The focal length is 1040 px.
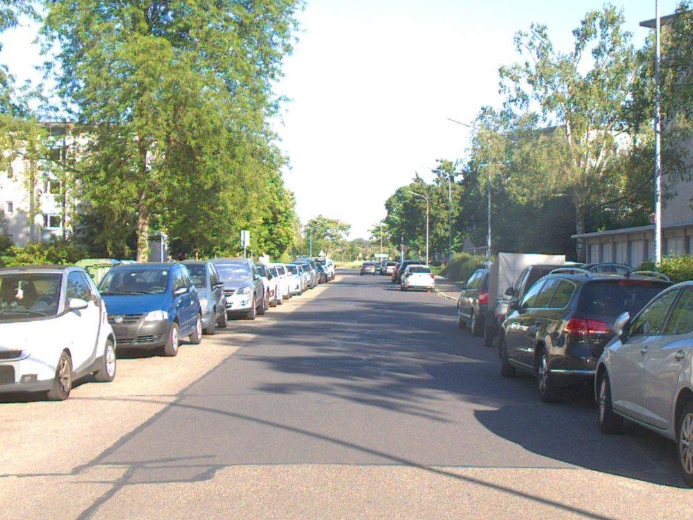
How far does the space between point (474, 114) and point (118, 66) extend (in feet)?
69.3

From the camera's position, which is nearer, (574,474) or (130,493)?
(130,493)

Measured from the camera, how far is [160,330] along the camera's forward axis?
17.4m

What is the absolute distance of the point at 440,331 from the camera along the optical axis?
23.0 m

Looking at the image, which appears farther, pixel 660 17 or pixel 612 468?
pixel 660 17

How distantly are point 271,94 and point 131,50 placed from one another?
8.93 meters

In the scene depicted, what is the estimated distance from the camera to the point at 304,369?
14.9 m

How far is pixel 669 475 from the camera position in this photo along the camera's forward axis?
765cm

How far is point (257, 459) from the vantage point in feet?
26.7

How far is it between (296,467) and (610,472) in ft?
7.65

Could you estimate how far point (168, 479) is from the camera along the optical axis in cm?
751

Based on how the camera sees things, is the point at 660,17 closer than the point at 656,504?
No

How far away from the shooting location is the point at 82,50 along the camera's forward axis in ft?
181

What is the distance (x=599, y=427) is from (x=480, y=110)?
174 ft

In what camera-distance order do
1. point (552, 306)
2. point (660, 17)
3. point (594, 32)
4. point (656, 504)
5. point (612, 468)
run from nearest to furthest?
point (656, 504) → point (612, 468) → point (552, 306) → point (660, 17) → point (594, 32)

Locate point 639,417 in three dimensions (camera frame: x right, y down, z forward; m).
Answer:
(2.55, 1.31, 9.00)

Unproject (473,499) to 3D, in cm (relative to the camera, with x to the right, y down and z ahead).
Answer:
(82, 148, 674)

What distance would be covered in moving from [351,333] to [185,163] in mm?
43496

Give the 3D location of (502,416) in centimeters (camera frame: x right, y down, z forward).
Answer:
(158, 152, 1054)

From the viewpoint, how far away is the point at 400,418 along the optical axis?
1016 centimetres

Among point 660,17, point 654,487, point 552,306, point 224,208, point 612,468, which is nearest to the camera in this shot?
point 654,487

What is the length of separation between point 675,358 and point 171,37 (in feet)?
167

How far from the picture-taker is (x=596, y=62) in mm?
52044
